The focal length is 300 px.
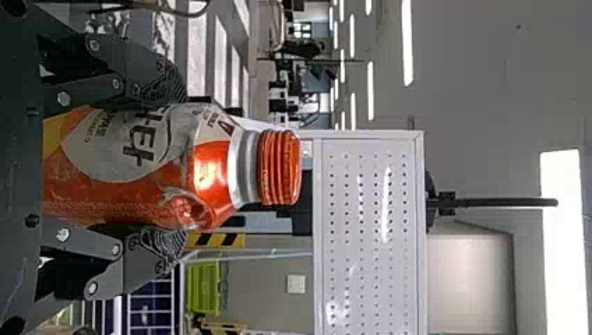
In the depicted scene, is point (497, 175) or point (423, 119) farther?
point (423, 119)

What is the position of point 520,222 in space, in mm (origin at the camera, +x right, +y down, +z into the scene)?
(1532, 386, 2048)

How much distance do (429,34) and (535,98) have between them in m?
2.037

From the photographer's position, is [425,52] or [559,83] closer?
[559,83]

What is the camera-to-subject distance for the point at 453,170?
295.2cm

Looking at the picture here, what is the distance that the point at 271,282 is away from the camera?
2168mm

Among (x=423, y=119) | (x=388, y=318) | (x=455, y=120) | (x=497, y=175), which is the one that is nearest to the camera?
(x=388, y=318)

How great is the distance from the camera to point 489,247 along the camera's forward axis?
2121 mm

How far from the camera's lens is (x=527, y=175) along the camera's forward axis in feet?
6.507

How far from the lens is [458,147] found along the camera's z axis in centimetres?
287.2

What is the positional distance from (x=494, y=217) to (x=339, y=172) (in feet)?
7.694

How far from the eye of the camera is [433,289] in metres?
2.121

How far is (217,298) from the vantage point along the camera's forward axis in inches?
72.88

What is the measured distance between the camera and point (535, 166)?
1.910 metres

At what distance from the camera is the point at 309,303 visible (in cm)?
213.6

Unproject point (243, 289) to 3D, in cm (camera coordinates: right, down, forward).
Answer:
(-38.0, 89.3, 218.0)

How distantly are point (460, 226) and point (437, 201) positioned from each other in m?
1.305

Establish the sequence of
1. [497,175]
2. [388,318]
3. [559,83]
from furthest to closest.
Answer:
1. [497,175]
2. [559,83]
3. [388,318]

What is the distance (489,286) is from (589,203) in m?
0.889

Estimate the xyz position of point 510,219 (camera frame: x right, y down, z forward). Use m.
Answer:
(1.532, 0.384, 2.143)

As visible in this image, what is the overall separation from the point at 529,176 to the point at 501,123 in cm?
48.1

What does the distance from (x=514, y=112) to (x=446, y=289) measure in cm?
134.1
